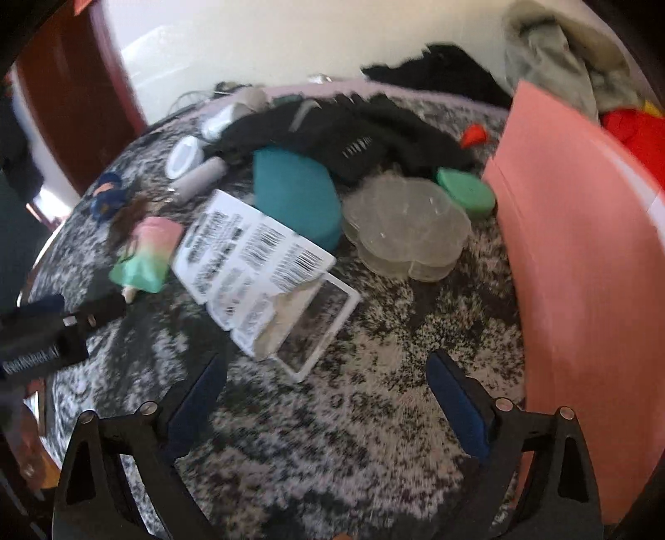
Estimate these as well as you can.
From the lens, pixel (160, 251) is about 20 centimetres away.
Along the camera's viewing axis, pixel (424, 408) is 14 centimetres out.
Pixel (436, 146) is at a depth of 26 centimetres.
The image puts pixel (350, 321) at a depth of 17 centimetres.
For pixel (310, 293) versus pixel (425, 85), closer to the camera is pixel (310, 293).
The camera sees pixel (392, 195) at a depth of 22 centimetres.
